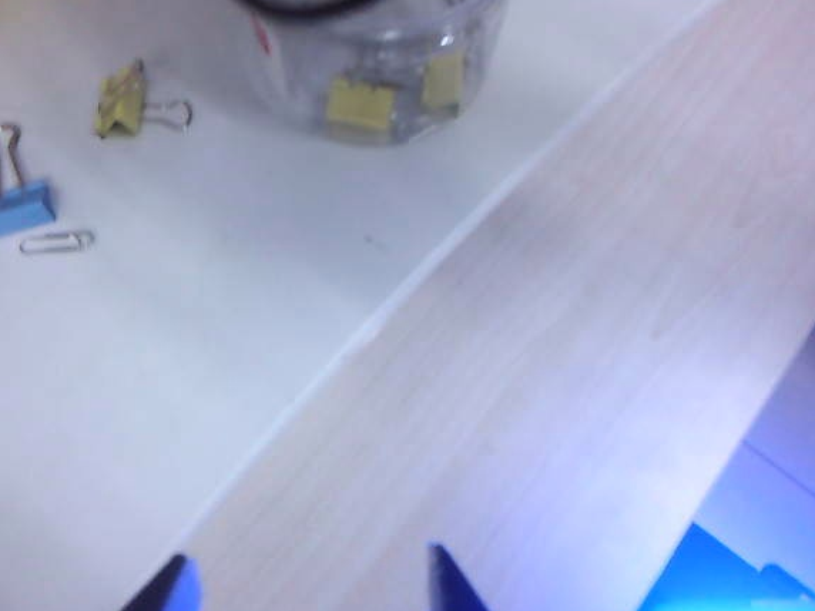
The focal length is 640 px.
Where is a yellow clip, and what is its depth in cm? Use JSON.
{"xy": [358, 104], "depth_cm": 26.8}
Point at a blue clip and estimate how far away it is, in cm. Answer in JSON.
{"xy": [19, 208], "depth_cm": 24.5}
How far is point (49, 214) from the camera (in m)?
0.249
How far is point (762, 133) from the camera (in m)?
0.344
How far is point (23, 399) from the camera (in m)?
0.232
